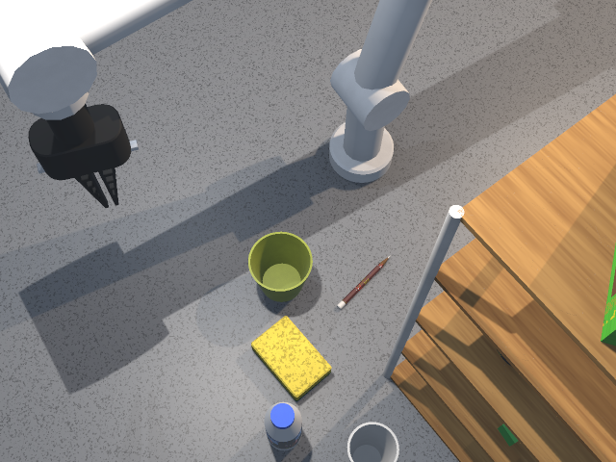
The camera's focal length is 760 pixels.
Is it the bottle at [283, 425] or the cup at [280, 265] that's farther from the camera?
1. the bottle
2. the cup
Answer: 2
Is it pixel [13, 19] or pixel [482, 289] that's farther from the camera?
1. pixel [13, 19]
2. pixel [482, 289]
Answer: 2
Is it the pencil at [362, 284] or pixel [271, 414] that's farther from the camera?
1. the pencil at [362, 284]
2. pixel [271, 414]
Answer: 1
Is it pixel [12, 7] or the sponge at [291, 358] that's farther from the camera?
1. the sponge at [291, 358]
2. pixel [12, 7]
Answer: 1
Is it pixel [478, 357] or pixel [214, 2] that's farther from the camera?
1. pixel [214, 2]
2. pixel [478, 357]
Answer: 1
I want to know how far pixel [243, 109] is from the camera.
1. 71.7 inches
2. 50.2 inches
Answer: 2
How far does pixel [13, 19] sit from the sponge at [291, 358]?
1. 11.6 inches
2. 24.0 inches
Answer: 2
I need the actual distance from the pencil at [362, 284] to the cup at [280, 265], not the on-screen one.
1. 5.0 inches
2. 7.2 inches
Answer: 1
